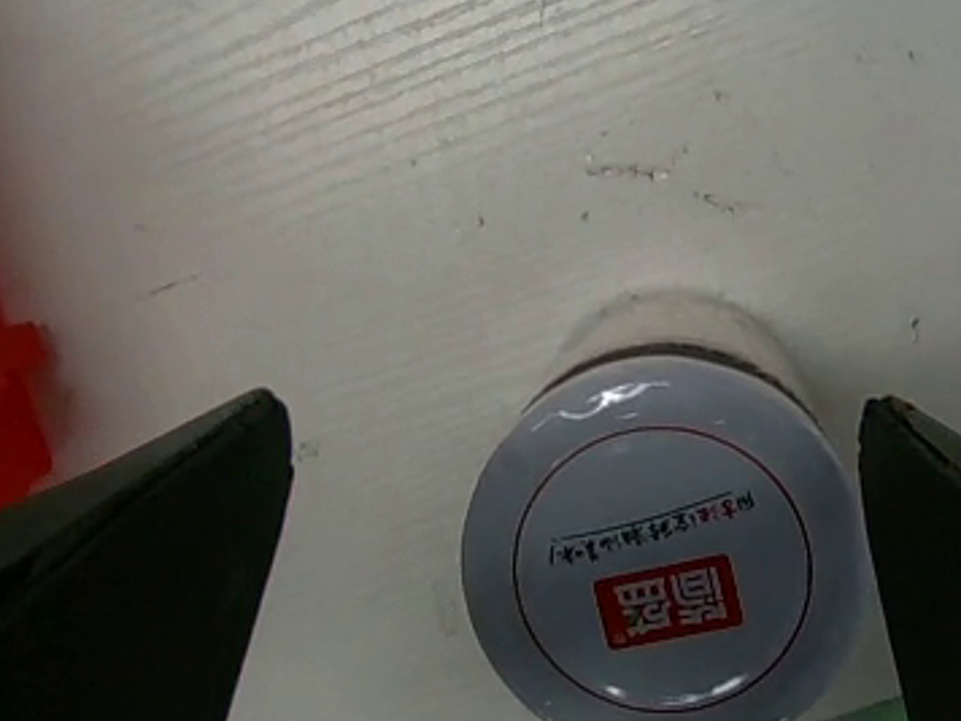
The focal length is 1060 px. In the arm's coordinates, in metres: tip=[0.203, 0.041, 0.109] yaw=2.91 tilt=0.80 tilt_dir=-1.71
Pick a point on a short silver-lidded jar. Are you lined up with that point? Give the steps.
Short silver-lidded jar: at (665, 560)
Where the gripper would land if lowered vertically: (581, 408)
Error right in the image ≈ 0.013 m
Error up in the image ≈ -0.023 m
Image right, in the arm's axes = (cos(yaw), sin(yaw)) = (cos(2.91), sin(2.91)) = (-0.973, 0.230)
Image up, in the arm's axes = (-sin(yaw), cos(yaw)) = (-0.230, -0.973)
Move = error right · image right + error up · image up = 0.013 · (-0.973, 0.230) + (-0.023) · (-0.230, -0.973) = (-0.007, 0.025) m
Goal = tip + move = (0.203, 0.041) + (-0.007, 0.025) = (0.196, 0.066) m
Length of the move = √((-0.007)² + 0.025²) = 0.026 m
Lined up (within 0.02 m)? 0.026 ≥ 0.02, so no
